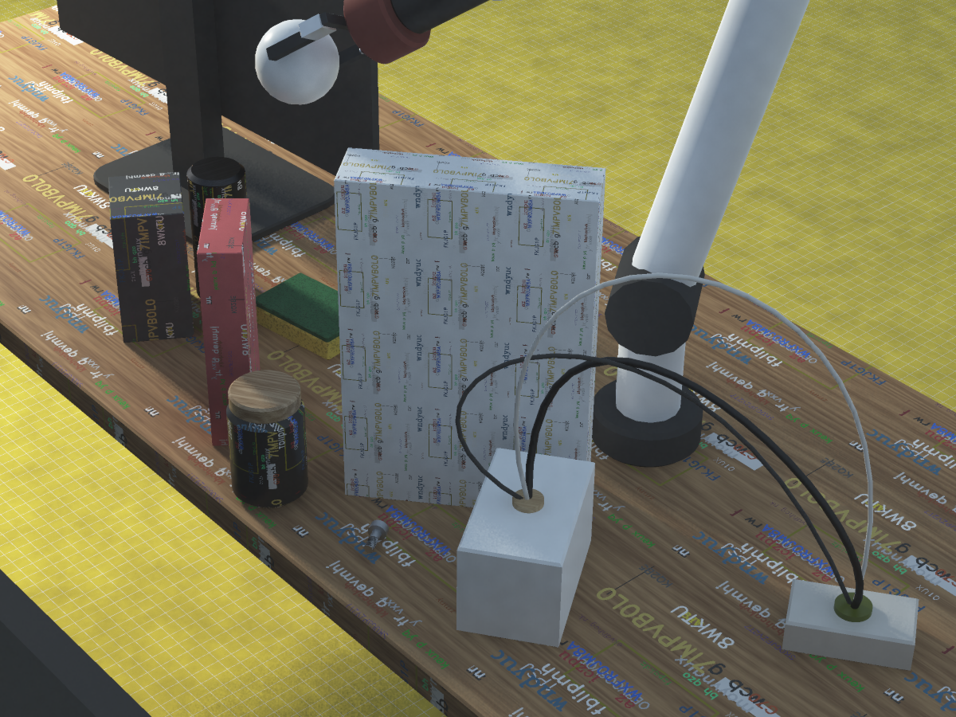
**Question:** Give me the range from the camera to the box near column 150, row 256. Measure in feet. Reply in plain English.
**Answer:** Roughly 5.8 ft from the viewpoint.

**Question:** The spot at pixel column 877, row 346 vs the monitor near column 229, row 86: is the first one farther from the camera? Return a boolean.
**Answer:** True

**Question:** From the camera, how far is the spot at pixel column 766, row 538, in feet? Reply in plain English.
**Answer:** That's 5.2 ft.

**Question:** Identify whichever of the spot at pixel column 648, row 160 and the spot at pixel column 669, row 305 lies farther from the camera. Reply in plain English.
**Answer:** It's the spot at pixel column 648, row 160.

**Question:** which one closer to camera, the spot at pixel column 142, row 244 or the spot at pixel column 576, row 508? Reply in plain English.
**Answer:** That would be the spot at pixel column 576, row 508.

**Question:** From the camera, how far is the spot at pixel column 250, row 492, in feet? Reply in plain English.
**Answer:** 5.3 ft.

